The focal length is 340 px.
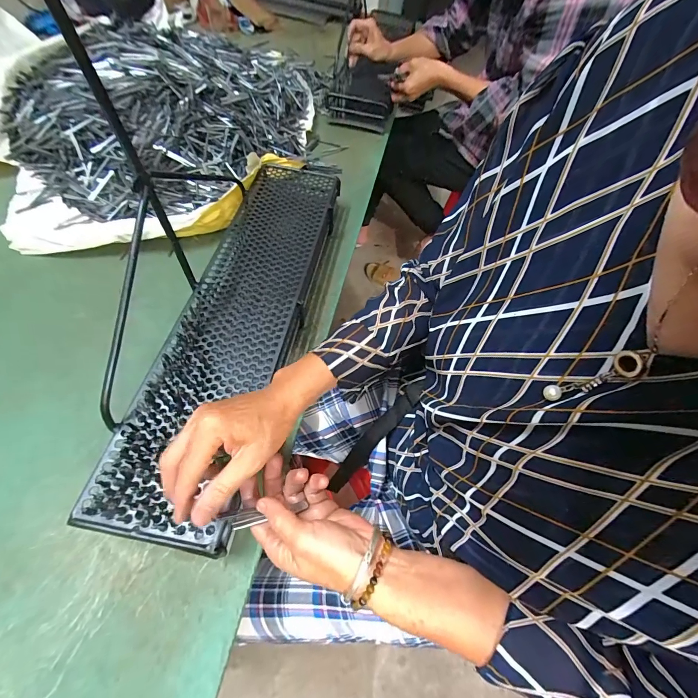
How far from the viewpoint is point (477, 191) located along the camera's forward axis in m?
0.283

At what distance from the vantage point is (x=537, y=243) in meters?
0.226

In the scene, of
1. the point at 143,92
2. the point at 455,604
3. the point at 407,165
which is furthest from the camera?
the point at 407,165

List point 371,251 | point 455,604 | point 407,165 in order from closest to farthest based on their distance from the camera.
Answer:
point 455,604, point 407,165, point 371,251

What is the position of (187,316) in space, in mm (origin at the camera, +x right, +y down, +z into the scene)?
(-209, -42, 435)

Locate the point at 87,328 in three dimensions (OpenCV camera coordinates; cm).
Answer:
(-39.3, -3.1, 50.6)

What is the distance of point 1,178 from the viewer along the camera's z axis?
65.5cm

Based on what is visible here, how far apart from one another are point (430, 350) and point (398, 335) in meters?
0.040

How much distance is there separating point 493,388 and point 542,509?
86 mm

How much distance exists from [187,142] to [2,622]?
2.520 ft

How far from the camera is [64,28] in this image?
0.247m

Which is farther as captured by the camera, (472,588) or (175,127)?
(175,127)

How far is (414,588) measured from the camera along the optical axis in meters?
0.259

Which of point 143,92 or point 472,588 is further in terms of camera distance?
point 143,92

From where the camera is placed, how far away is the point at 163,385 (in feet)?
1.251

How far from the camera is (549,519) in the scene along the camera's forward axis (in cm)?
21.3

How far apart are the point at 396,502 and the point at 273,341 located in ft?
0.856

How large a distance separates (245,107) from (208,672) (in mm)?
988

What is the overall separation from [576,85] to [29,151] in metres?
0.867

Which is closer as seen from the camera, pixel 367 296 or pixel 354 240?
pixel 354 240

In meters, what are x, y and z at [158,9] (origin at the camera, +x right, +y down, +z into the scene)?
(-0.607, -1.084, 1.072)

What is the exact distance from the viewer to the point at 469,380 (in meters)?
0.281

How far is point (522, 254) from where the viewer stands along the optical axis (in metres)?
0.238
